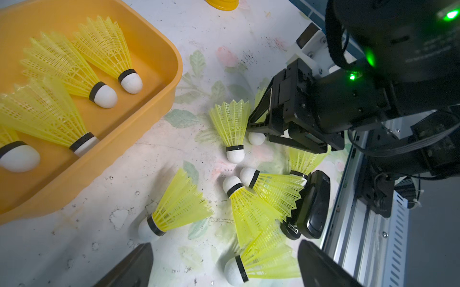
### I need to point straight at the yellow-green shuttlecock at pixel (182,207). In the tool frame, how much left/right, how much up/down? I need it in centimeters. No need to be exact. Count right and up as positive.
-4, -4

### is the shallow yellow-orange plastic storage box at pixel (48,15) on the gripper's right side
No.

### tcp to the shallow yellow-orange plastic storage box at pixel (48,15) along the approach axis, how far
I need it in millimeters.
156

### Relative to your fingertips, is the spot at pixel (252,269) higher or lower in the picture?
Lower.

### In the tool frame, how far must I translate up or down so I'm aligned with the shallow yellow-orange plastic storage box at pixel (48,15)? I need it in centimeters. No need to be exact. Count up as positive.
13

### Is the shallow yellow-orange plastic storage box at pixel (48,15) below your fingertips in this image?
No.

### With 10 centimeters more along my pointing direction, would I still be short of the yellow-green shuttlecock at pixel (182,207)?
No.

